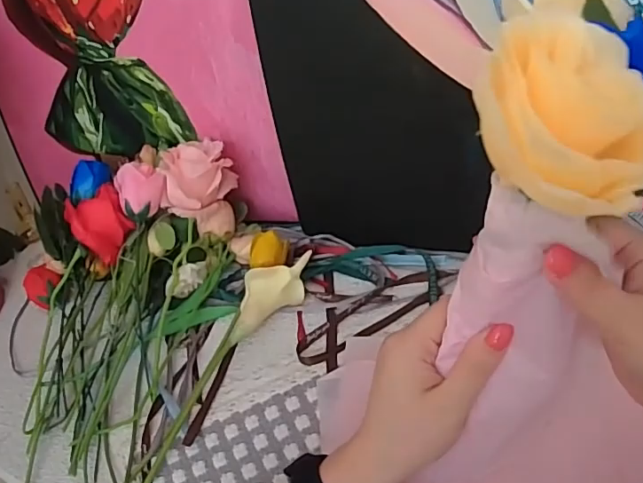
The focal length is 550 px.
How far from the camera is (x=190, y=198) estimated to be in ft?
1.771

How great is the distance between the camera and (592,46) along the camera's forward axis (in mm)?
145

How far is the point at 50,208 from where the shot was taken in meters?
0.599

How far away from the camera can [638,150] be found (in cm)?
13.8

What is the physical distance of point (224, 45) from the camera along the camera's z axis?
1.686 feet

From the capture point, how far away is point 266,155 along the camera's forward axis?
581mm

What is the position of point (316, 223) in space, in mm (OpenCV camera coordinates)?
(-6, -19, 589)

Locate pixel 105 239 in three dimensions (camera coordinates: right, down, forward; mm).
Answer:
(-229, 2, 544)

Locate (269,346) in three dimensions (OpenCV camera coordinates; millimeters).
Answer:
(-52, 100, 518)

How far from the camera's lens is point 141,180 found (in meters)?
0.542

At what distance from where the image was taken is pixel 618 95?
138 millimetres

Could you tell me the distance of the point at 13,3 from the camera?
553mm
